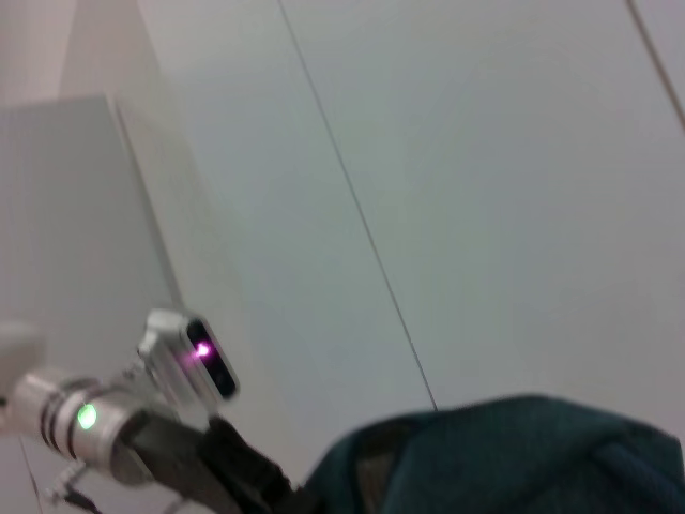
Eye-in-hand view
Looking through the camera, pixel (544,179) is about 20.1 in away.
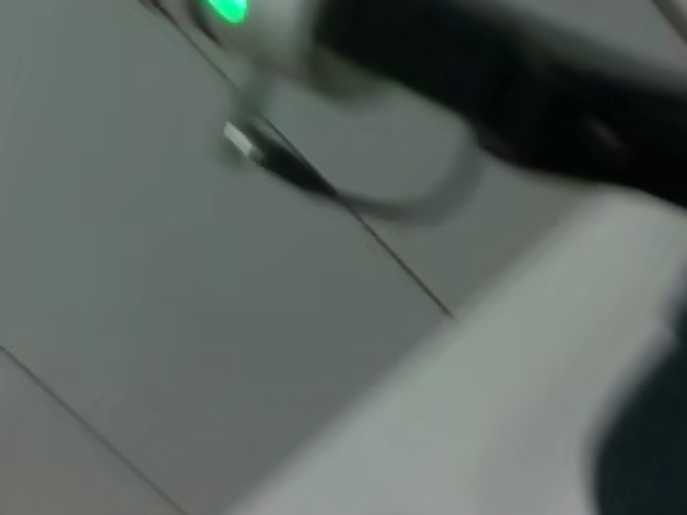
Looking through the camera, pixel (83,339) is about 55.2 in away.
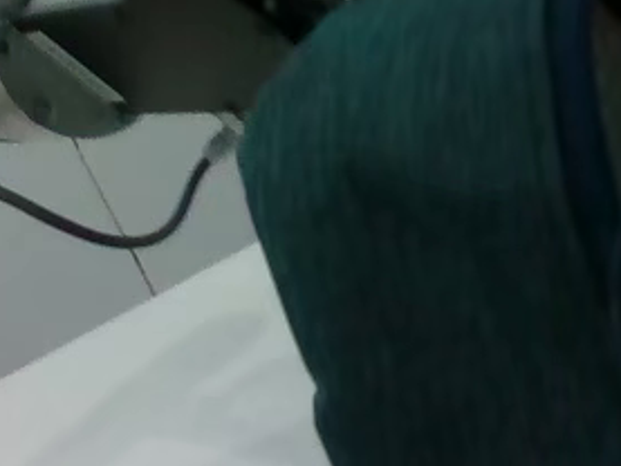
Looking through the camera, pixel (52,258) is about 53.2 in away.
